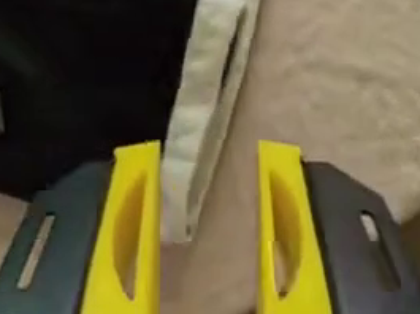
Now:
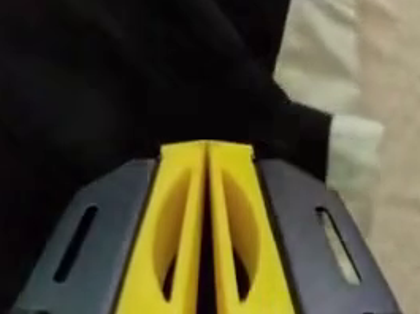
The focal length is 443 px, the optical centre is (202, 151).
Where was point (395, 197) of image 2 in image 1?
[317, 65]
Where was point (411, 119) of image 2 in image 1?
out of view
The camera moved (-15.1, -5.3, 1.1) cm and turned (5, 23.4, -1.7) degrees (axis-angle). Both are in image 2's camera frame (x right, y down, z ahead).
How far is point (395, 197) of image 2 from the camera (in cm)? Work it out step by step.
In image 1: (317, 65)
Lens distortion: too large to triangulate
Estimated depth ≈ 24.4 cm
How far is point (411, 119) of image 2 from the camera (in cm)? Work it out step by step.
In image 1: out of view, so can't triangulate
Estimated depth ≈ 26.6 cm
